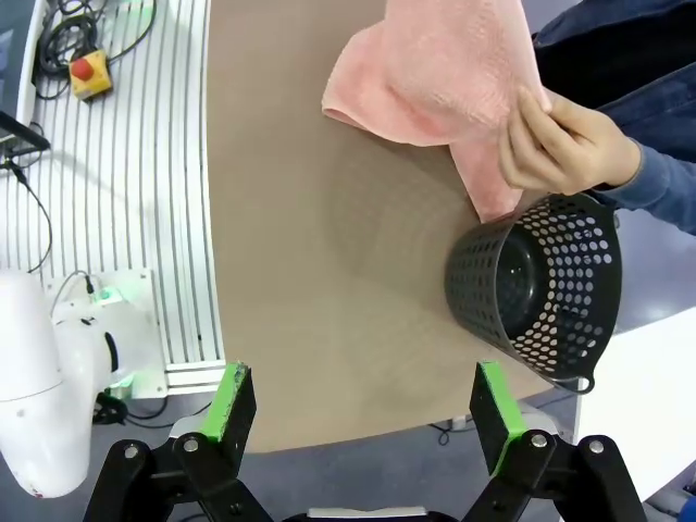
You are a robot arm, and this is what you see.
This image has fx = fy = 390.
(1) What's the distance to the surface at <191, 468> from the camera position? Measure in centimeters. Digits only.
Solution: 8.5
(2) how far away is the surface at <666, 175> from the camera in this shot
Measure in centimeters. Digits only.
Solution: 30.1
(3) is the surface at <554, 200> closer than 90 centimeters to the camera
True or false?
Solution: true
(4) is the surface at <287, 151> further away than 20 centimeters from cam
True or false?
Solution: true
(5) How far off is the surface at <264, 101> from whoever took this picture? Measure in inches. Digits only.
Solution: 22.3
